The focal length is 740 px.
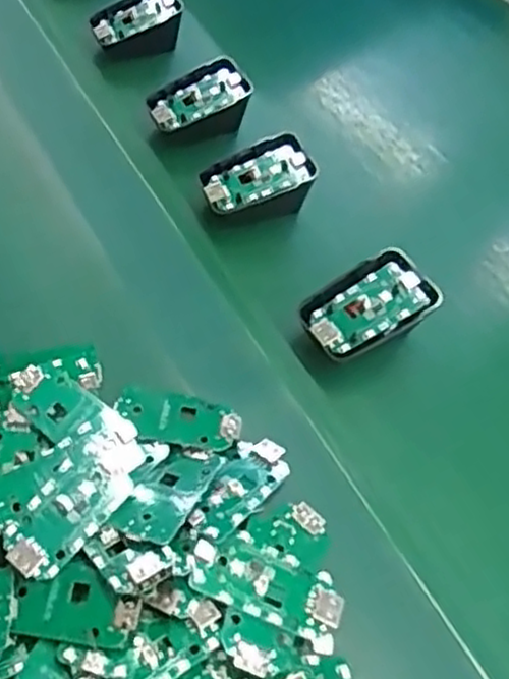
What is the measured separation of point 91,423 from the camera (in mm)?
358

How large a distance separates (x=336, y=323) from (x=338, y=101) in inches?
9.04

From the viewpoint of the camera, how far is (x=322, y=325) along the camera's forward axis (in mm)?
418

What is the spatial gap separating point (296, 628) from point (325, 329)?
155 mm

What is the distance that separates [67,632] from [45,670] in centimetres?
1.6

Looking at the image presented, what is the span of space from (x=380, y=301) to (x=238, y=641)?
0.195 metres

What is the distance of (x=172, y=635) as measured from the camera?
0.318 meters

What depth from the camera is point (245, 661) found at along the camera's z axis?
31.8 centimetres

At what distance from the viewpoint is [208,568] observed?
33.0cm

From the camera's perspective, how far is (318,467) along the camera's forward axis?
1.420 ft

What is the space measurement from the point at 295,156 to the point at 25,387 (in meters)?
0.226

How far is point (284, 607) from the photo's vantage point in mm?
332

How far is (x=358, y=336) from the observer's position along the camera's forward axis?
41.8 cm

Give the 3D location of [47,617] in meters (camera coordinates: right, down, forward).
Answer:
(-0.088, 0.116, 0.311)

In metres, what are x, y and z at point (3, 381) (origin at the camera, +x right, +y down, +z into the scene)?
(-0.131, 0.022, 0.371)

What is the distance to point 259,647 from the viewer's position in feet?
1.053

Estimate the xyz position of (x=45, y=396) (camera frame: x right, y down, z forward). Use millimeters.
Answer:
(-105, 28, 360)
